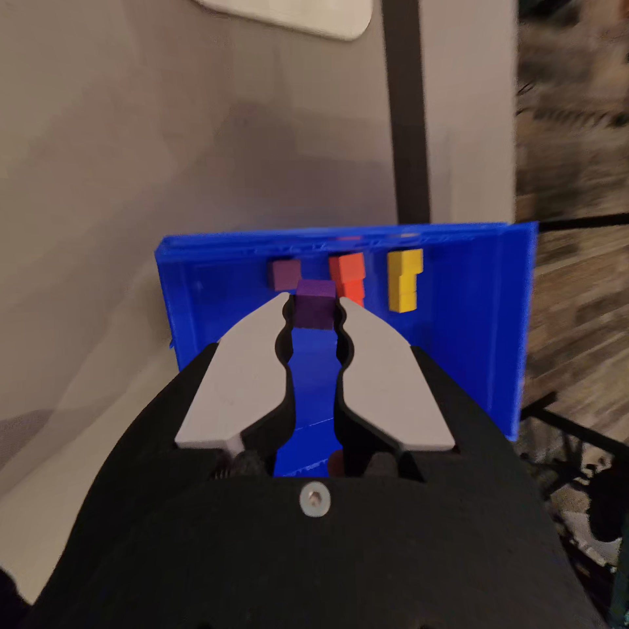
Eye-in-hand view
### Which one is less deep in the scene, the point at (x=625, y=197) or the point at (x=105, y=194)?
It looks like the point at (x=105, y=194) is nearer.

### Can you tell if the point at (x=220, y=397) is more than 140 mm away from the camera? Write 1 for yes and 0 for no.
0

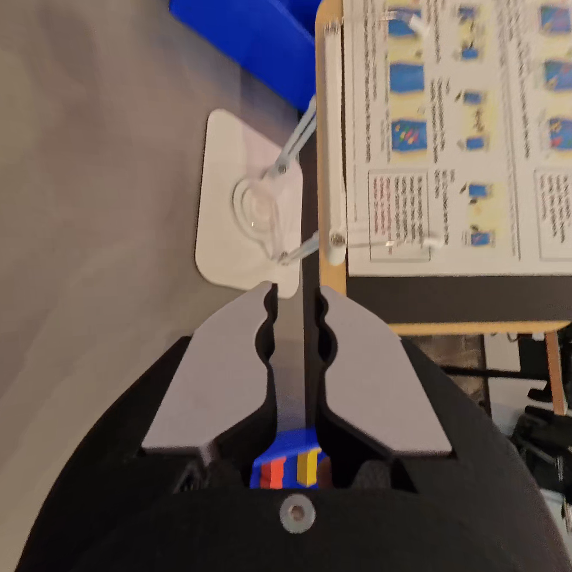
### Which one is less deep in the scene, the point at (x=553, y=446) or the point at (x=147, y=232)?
It looks like the point at (x=147, y=232) is nearer.

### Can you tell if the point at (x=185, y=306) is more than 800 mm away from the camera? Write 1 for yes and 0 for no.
0

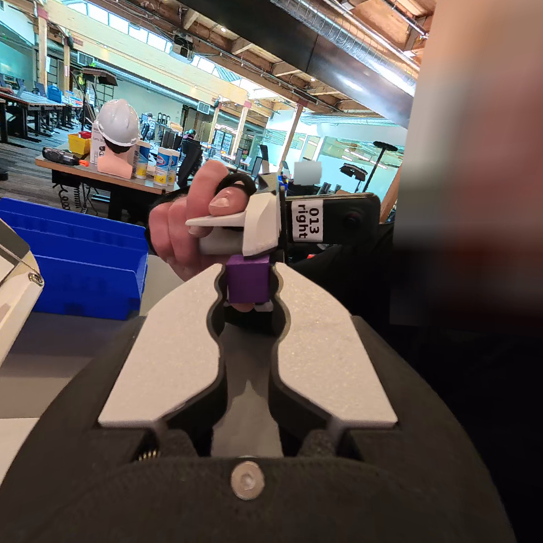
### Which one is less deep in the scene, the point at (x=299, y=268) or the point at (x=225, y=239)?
It looks like the point at (x=225, y=239) is nearer.

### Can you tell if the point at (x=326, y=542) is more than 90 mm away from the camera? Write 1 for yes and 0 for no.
0

